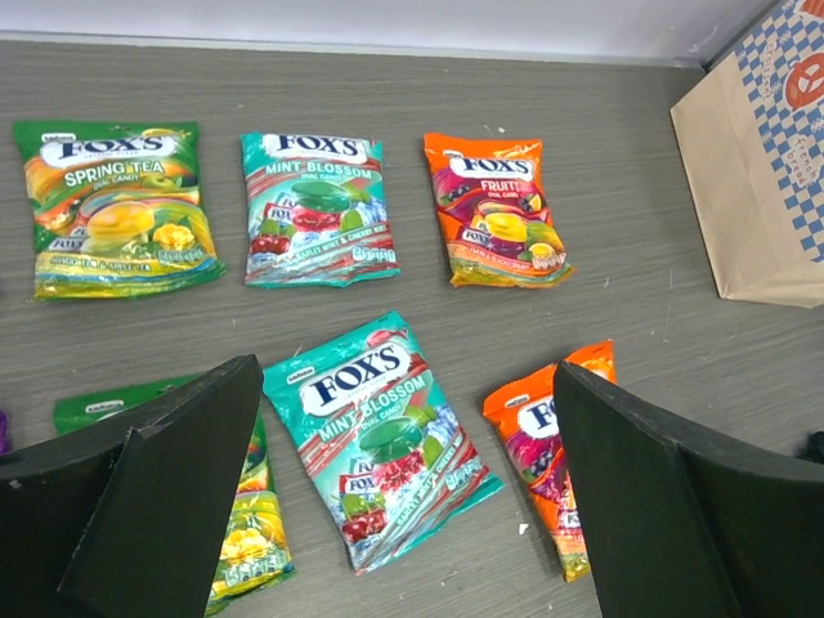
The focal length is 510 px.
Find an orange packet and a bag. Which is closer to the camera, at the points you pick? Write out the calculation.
Orange packet: pixel (502, 238), depth: about 49.3 cm
Bag: pixel (751, 122), depth: about 56.0 cm
Comparison: 49.3 < 56.0
Closer: orange packet
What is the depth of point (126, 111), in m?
0.450
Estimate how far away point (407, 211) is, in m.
0.502
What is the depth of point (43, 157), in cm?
38.9
